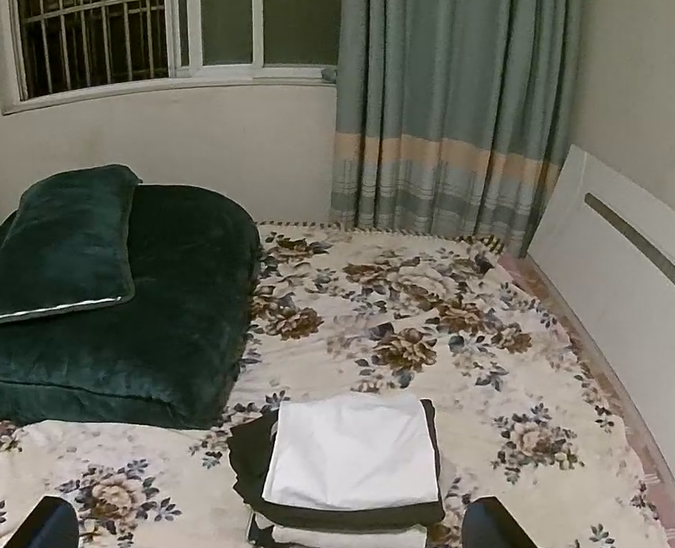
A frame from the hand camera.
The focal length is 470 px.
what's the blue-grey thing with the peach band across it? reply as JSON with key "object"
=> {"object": "curtain"}
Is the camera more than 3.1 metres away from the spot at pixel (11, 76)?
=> no
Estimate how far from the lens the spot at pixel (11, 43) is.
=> about 1.49 metres
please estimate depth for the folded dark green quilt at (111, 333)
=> about 0.87 metres
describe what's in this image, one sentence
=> A bed with a floral sheet, a stack of folded black and white fabric in front, a dark green folded quilt with a pillow on the left, and a window and curtain behind.
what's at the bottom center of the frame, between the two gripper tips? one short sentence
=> It's a stack of folded black and white cloth items, likely clothes.
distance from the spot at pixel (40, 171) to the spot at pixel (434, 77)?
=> about 1.63 metres
